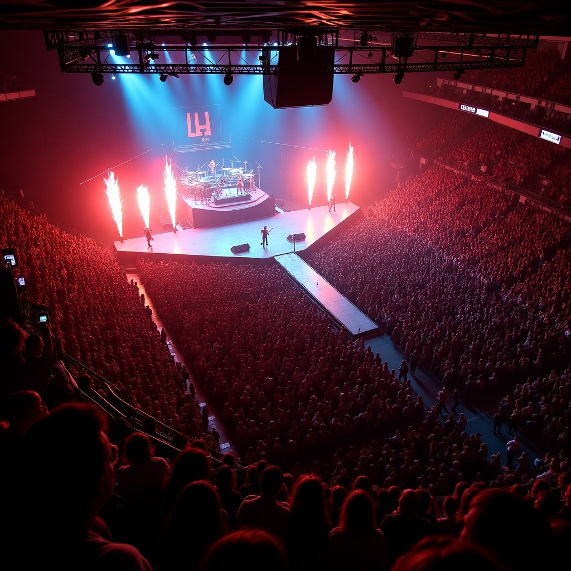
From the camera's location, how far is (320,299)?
688 inches

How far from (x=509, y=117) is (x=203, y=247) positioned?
16069 millimetres

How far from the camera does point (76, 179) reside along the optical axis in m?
24.2

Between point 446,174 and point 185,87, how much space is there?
16.1 m

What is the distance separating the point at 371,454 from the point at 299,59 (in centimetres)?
891

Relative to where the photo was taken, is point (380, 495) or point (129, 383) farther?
point (129, 383)

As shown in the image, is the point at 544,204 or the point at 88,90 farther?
the point at 88,90

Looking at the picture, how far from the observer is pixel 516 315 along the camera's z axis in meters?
13.9

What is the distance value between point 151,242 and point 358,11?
1998 centimetres

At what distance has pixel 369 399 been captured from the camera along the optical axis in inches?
441

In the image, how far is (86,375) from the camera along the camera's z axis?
23.9ft

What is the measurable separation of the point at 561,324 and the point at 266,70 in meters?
11.0

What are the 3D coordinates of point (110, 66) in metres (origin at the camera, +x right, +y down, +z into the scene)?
(-4.70, -5.89, 12.09)

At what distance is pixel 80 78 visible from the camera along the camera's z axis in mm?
23109

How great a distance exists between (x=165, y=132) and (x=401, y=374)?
21.5 metres

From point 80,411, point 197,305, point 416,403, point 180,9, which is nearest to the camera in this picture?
point 80,411

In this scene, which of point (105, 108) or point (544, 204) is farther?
point (105, 108)

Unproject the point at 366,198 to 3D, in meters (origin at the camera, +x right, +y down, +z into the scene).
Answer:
(5.39, -5.80, 30.03)

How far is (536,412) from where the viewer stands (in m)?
11.0

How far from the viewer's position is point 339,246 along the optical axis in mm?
20656

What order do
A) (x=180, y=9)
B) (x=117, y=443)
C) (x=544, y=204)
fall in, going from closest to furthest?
(x=180, y=9)
(x=117, y=443)
(x=544, y=204)

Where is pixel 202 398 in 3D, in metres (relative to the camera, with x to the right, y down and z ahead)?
(-2.25, 3.04, 12.11)

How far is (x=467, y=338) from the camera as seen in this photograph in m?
13.2
